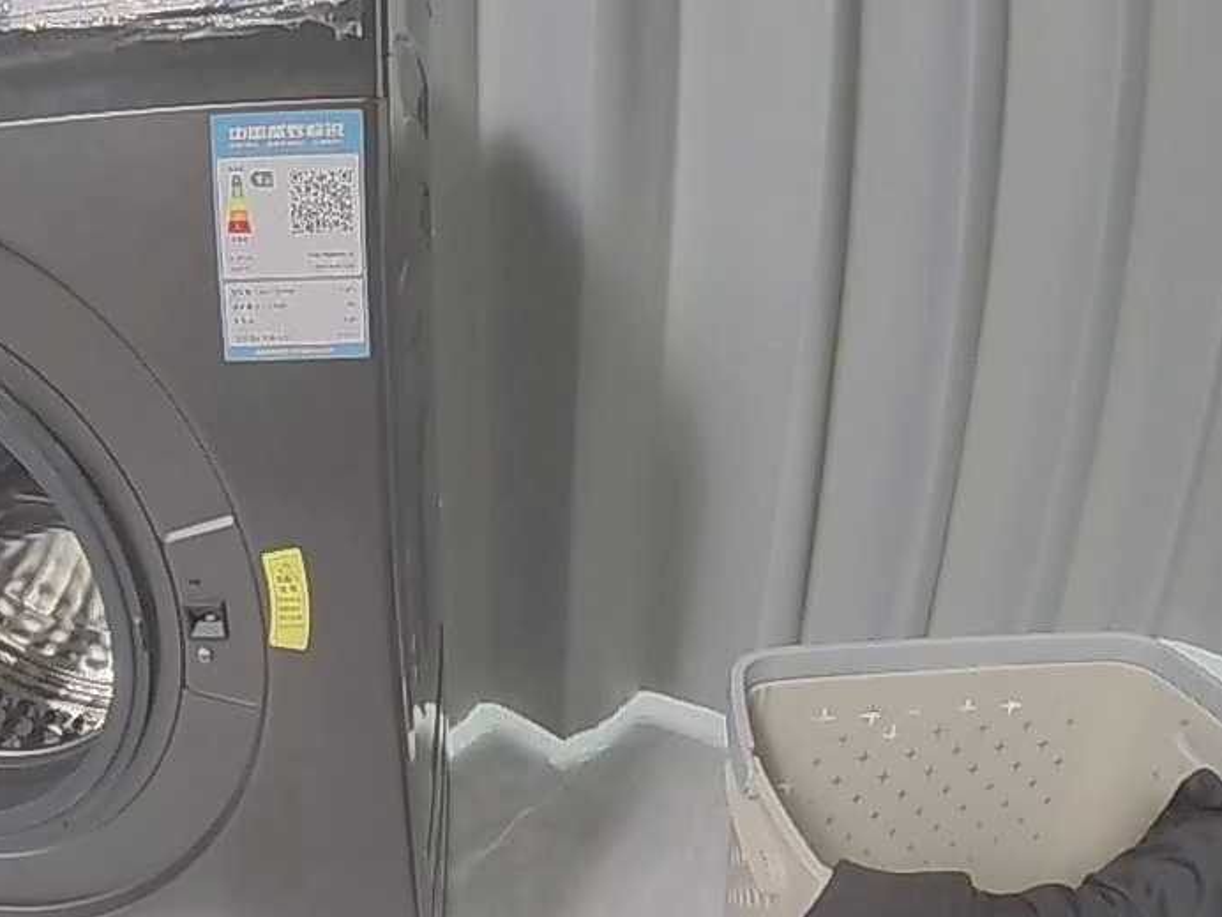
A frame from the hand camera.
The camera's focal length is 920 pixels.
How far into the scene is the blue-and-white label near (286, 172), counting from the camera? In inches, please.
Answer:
15.1 in
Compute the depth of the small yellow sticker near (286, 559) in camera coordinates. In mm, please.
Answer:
444 mm
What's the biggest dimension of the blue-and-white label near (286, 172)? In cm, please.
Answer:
11.0 cm
